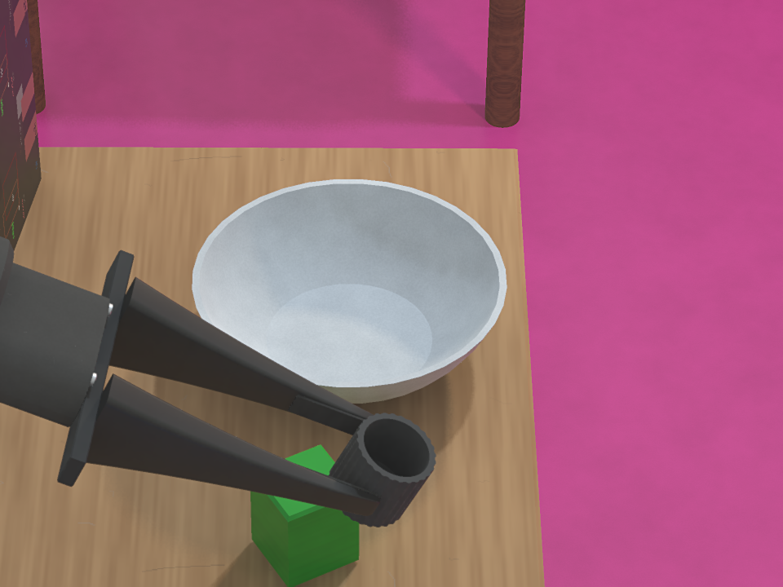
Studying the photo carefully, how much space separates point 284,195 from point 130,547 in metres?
0.188

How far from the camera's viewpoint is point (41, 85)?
8.097 ft

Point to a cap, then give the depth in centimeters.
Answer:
(386, 465), 113.8 centimeters

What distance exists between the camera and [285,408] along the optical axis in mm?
1129

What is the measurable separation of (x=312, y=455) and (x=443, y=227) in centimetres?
16.0

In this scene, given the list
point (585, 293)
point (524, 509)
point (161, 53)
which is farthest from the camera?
point (161, 53)

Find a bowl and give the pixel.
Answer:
(353, 284)

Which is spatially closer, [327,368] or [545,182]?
[327,368]

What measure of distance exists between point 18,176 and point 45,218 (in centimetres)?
3.3

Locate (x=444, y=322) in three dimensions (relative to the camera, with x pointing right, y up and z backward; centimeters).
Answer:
(2.3, -1.2, -132.5)

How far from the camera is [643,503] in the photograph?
2164mm

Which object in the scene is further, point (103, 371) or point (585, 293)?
point (585, 293)

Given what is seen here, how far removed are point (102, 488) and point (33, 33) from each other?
3.981 feet

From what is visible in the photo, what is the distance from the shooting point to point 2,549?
4.049 feet

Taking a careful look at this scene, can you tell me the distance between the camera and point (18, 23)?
132.9 cm

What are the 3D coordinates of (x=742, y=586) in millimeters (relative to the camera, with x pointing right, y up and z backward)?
(238, -199, -2106)

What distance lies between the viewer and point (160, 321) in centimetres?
110.4

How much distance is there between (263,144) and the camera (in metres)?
2.455

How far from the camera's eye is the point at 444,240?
4.391ft
